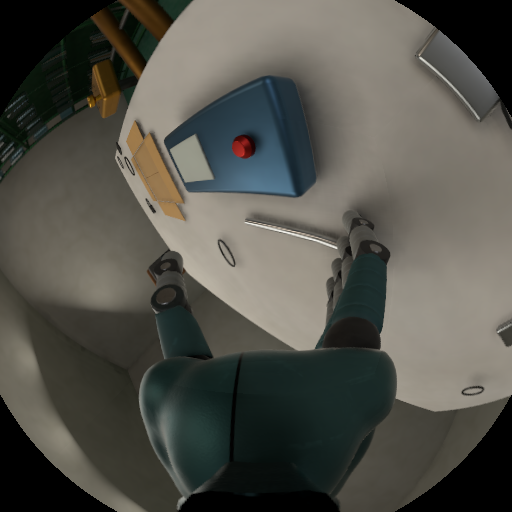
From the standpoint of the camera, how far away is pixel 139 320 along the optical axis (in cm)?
261.1

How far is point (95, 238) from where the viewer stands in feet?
5.827

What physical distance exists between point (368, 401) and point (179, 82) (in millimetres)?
279

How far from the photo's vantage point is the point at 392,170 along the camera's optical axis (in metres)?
0.081

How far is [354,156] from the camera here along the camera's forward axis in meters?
0.094

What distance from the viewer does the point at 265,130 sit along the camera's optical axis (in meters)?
0.089

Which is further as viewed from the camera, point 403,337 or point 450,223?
point 403,337

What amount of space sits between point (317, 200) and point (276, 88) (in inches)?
3.89

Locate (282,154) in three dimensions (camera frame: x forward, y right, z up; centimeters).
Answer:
(9.6, 1.7, 6.3)

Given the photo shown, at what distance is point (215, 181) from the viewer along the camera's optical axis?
16.2 centimetres

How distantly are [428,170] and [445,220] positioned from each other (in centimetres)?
3.8

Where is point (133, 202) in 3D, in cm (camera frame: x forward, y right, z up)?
(209.4, -183.2, 80.0)

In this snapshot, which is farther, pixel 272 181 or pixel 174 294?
pixel 272 181

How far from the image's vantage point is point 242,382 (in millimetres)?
28

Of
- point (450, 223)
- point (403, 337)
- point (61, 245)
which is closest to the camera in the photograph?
point (450, 223)

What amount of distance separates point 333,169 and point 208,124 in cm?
10.5

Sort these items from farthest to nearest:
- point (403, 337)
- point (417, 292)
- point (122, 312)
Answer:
1. point (122, 312)
2. point (403, 337)
3. point (417, 292)

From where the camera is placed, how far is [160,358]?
261.3 cm

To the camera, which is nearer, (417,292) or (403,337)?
(417,292)

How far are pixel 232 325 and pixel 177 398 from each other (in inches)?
120.44

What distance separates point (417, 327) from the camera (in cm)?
13.8

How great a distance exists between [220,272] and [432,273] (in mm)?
508

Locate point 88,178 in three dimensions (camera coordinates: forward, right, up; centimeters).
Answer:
(144.2, -229.4, 106.1)
